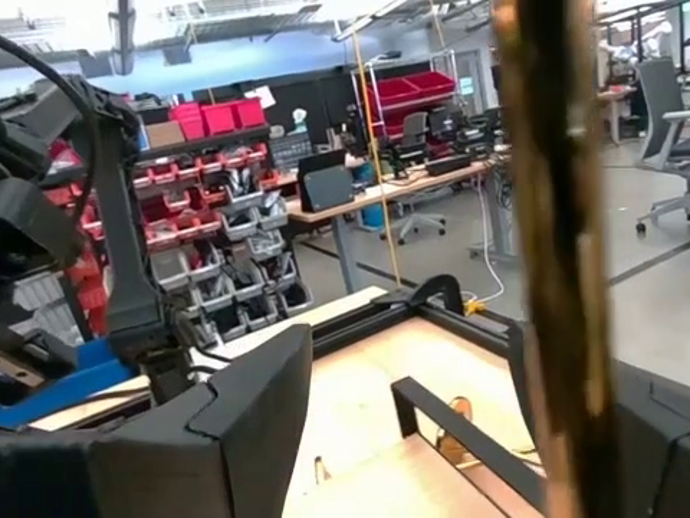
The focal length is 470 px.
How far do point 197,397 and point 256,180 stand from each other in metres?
2.221

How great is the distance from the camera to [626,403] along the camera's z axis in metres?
0.063

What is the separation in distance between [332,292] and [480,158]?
1.348 m

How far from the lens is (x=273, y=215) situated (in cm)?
222.3

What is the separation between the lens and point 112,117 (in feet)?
1.867

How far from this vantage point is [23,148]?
356 millimetres

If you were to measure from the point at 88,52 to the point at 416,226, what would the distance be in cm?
344.2

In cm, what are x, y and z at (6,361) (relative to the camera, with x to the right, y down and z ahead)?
(-20.9, 6.4, 29.3)

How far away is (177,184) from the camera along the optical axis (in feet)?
6.948

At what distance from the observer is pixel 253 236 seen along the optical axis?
7.327 ft

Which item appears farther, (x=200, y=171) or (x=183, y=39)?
(x=183, y=39)

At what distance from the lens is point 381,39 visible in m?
5.190

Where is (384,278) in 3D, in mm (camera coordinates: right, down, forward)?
(291, 141, 3389)

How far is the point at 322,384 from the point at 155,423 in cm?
55.7

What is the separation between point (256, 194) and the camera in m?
2.189

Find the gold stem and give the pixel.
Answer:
(552, 360)

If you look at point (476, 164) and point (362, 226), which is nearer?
point (476, 164)

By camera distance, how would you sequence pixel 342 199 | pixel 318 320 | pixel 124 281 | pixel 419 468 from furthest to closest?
pixel 342 199 > pixel 318 320 > pixel 124 281 > pixel 419 468
